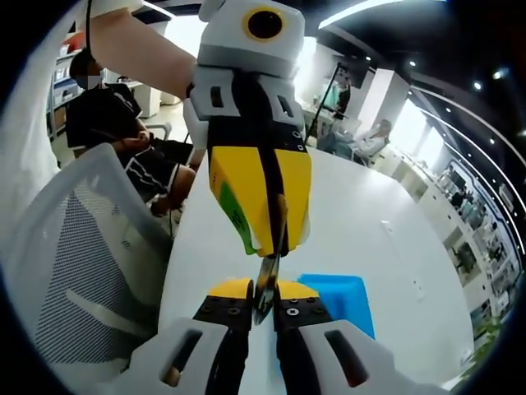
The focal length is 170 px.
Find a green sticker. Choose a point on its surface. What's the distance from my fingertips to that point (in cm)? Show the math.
Where the fingertips would meet: at (269, 281), depth: about 12.5 cm
Green sticker: at (228, 203), depth: about 7.1 cm
Ahead = object depth - fingertip depth = 7.1 - 12.5 = -5.4 cm
Right of the fingertips: about -1.9 cm
Down from the fingertips: about -6.1 cm
Straight-line distance = sqrt(ahead^2 + right^2 + down^2) = sqrt((-5.4)^2 + (-1.9)^2 + (-6.1)^2) = 8.4 cm
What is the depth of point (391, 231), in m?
0.45
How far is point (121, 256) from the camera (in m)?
0.20
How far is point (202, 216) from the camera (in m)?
0.31
